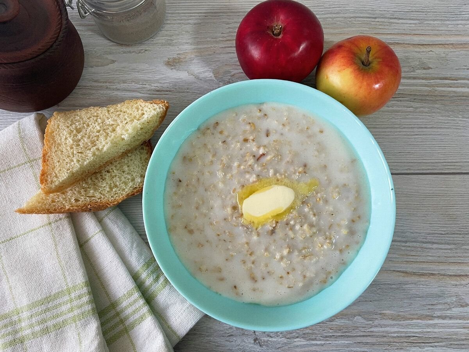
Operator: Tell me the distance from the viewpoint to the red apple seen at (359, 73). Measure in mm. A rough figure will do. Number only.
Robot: 487
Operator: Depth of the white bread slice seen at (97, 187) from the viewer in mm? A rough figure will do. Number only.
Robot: 515
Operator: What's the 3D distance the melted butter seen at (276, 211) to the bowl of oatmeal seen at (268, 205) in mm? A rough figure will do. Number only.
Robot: 9
